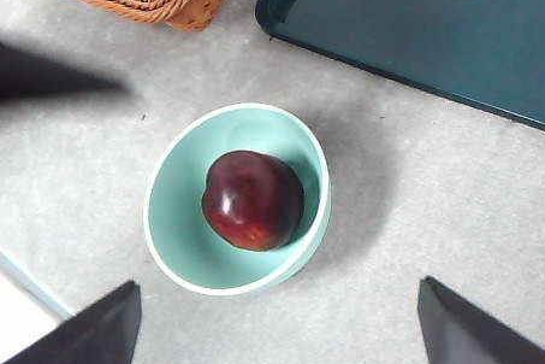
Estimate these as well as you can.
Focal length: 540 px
To line the gripper up with the bowl @ (175, 222), it needs to move 6.8 cm left.
Measured from the fingertips, the plum @ (252, 199) is 19.2 cm away.
To be level with the bowl @ (175, 222), the gripper must still advance 21.1 cm.
